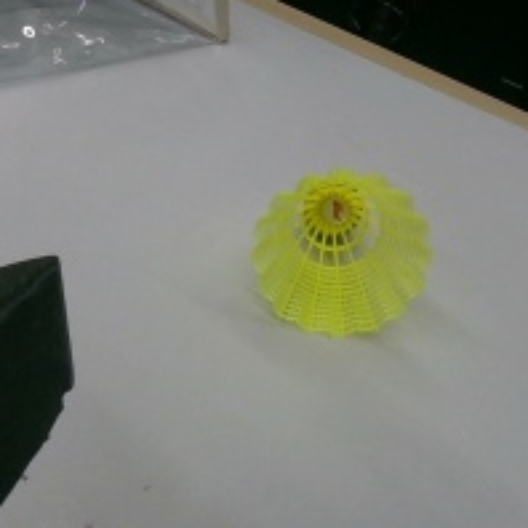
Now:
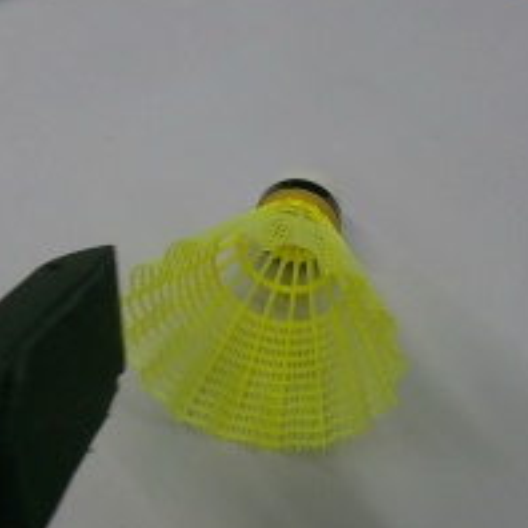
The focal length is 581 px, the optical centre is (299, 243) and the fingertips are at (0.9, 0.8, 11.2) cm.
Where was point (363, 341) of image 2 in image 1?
[397, 261]
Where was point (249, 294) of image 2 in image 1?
[308, 249]
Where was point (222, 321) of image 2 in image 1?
[296, 262]
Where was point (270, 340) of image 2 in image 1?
[325, 276]
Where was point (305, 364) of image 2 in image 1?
[353, 288]
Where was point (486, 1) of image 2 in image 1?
[421, 96]
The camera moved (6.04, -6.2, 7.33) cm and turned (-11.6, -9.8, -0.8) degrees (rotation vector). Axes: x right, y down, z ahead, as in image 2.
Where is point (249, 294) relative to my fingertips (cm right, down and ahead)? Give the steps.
Same point in image 1: (308, 249)
Lens distortion: small
Without the rotation = (308, 249) rotated by (11.6, 9.8, 0.8) degrees = (411, 130)
Disparity in y = 130 - 294 = -164 px
Pixels from centre = 130 - 243 = -113 px
Depth = (focal length · move down - pixels from centre · move ahead) / disparity = (581 · (-6.2) - (-113) · 7.33) / (-164) = (-3602.2 - (-828.29)) / (-164) = -2773.91 / (-164) = 16.9 cm
Right of the camera = (x - centre x) · depth / focal length = (249 - 299) · 16.9 / 581 = -1.5 cm
Down from the camera = (y - centre y) · depth / focal length = (294 - 243) · 16.9 / 581 = 1.5 cm
Offset = (right, down, depth) - fingertips = (-1.5, 1.5, 16.9) - (0.9, 0.8, 11.2) = (-2.4, 0.7, 5.7) cm
Between the fingers? no
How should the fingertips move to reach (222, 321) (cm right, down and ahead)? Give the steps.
Same point in image 1: (296, 262)
Lens distortion: small
Without the rotation = (296, 262) rotated by (11.6, 9.8, 0.8) degrees = (398, 143)
Disparity in y = 143 - 321 = -178 px
Pixels from centre = 143 - 243 = -100 px
Depth = (focal length · move down - pixels from centre · move ahead) / disparity = (581 · (-6.2) - (-100) · 7.33) / (-178) = (-3602.2 - (-733)) / (-178) = -2869.2 / (-178) = 16.1 cm
Right of the camera = (x - centre x) · depth / focal length = (222 - 299) · 16.1 / 581 = -2.1 cm
Down from the camera = (y - centre y) · depth / focal length = (321 - 243) · 16.1 / 581 = 2.2 cm
Offset = (right, down, depth) - fingertips = (-2.1, 2.2, 16.1) - (0.9, 0.8, 11.2) = (-3.0, 1.4, 4.9) cm
Between the fingers? no
